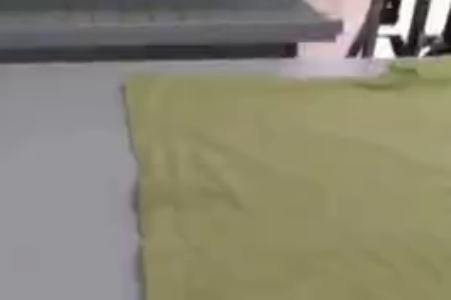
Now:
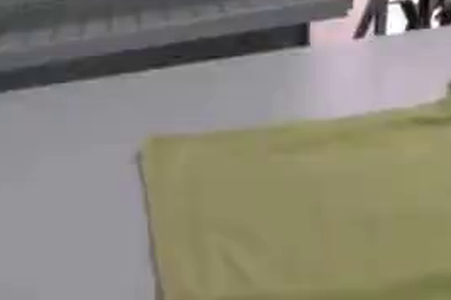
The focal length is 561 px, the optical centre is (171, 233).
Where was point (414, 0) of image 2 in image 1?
[403, 36]
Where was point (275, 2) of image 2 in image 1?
[265, 17]
